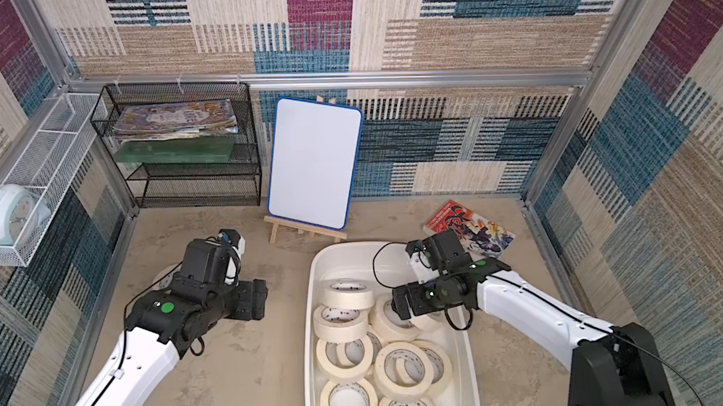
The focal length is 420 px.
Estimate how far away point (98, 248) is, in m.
1.11
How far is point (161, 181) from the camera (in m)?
1.21
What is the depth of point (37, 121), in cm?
85.0
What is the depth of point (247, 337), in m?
0.96
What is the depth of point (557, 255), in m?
1.16
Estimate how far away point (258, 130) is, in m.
1.10
